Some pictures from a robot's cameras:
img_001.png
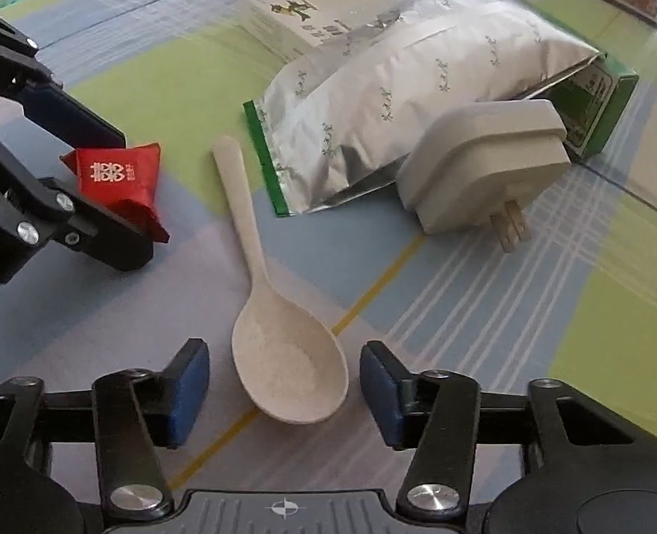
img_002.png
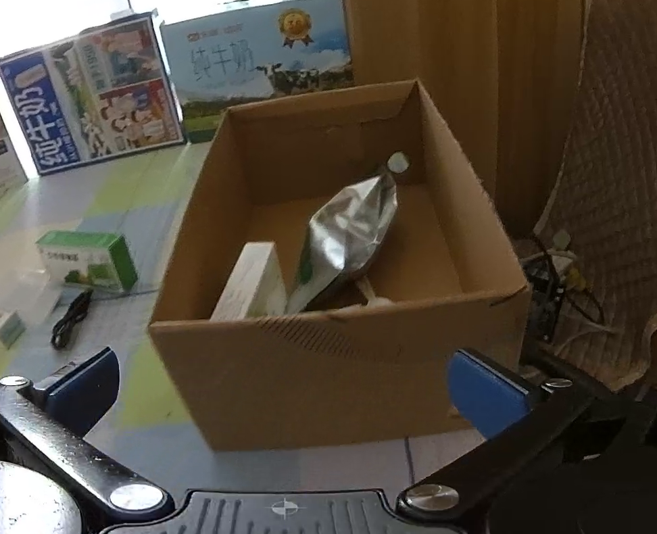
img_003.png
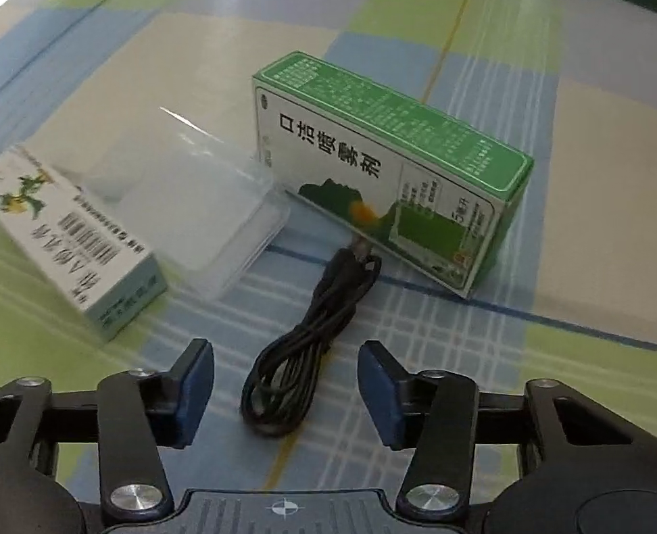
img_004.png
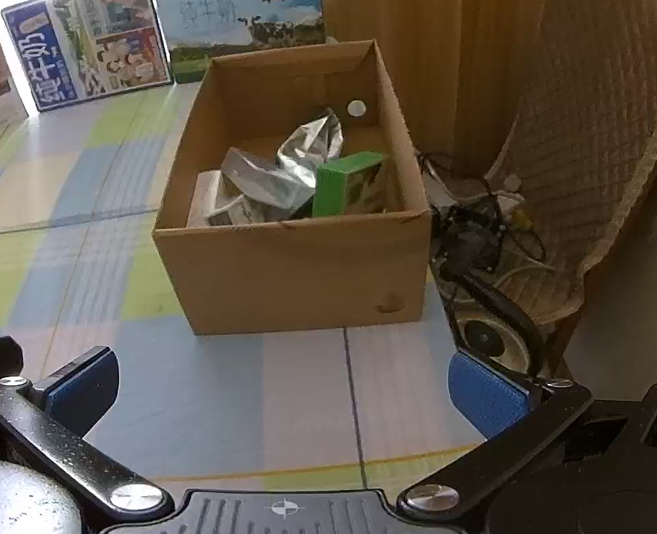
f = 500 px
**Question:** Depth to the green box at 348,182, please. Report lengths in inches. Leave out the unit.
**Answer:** 17.8

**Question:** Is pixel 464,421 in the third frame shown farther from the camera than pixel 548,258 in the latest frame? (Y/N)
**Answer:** N

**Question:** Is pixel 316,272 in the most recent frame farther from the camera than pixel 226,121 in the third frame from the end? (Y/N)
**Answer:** N

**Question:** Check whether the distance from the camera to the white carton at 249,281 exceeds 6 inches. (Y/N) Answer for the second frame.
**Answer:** Y

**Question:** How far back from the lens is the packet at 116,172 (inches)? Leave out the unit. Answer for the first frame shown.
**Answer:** 7.2

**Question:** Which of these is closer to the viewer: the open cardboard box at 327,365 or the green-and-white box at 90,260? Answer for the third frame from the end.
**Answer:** open cardboard box

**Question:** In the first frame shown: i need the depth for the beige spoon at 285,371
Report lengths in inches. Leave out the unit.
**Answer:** 5.9

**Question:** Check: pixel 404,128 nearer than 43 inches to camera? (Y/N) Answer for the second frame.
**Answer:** Y

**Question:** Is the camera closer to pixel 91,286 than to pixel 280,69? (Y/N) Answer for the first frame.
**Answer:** Y

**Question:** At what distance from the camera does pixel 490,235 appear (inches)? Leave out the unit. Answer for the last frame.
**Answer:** 33.7

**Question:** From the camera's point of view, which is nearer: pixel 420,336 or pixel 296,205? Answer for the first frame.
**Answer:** pixel 420,336

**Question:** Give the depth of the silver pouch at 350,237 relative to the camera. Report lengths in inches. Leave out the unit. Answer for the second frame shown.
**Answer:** 17.7

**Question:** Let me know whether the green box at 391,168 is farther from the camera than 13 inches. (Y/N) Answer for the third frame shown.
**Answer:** N

